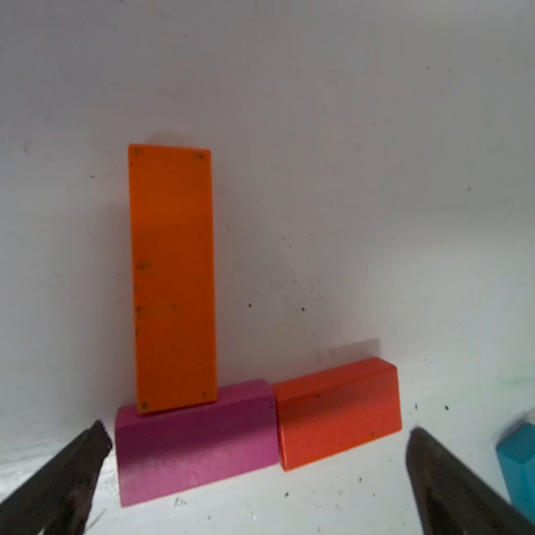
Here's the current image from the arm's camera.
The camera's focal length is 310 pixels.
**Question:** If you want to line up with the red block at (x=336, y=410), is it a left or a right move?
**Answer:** Right

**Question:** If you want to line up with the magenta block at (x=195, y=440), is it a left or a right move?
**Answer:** Left

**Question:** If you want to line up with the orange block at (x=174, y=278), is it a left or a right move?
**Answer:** Left

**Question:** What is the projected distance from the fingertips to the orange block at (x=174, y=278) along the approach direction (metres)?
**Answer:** 0.036 m

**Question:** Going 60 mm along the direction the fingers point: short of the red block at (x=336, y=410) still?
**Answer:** No

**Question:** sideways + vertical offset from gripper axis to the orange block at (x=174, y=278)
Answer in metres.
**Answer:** 0.028 m left, 0.035 m up

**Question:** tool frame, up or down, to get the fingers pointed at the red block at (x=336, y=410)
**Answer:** Down

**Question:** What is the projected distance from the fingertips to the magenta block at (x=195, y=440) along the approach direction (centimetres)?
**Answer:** 1.5 cm

